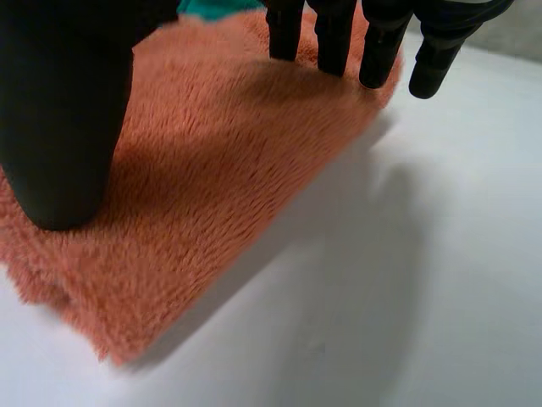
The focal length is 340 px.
How far off is point (x=171, y=367) from whoever took this picture? (in centimeters) Tell me briefly. 12.5cm or so.
